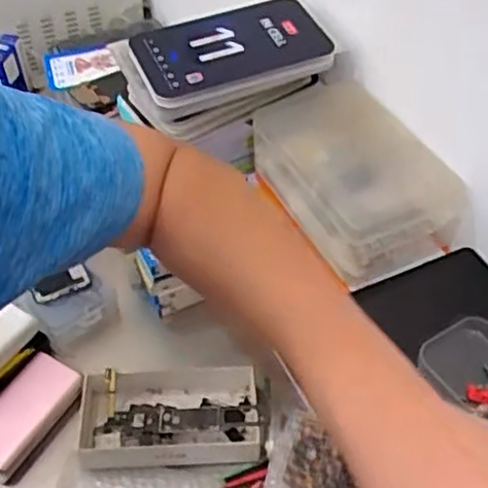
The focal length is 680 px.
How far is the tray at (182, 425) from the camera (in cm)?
71.4
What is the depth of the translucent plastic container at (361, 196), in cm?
60.6
